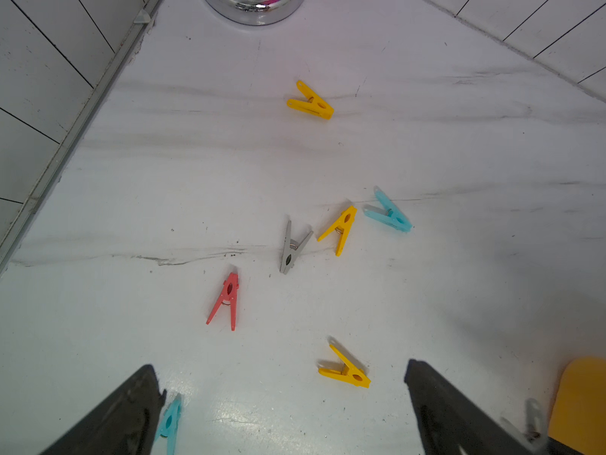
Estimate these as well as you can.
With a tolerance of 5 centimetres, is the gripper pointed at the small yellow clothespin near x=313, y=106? No
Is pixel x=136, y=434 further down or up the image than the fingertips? Pixel x=136, y=434 is further down in the image.
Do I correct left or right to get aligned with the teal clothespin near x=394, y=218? Right for the teal clothespin near x=394, y=218.
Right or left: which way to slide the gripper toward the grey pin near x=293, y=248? Right, no doubt.
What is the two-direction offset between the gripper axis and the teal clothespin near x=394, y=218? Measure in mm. To line the gripper up with the teal clothespin near x=394, y=218 in its own frame, it should move 142 millimetres right and 38 millimetres down.
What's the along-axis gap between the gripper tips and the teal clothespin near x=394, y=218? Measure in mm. 208 millimetres more.
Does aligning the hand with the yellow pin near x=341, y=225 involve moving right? Yes
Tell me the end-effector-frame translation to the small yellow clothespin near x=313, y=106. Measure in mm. You'd move 48 millimetres right, 71 millimetres up and 267 millimetres forward.
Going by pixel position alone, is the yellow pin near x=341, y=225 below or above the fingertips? In the frame, the yellow pin near x=341, y=225 is above the fingertips.
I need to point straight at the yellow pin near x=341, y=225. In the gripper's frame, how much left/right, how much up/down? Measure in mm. The in-plane displacement from the gripper axis to the yellow pin near x=341, y=225 amounts to 78 millimetres right and 40 millimetres down.
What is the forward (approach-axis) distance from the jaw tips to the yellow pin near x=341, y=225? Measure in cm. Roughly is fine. 20 centimetres forward.
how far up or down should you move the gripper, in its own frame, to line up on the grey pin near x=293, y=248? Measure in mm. The gripper's vertical error to the grey pin near x=293, y=248, expressed in its own frame, is 63 millimetres down.
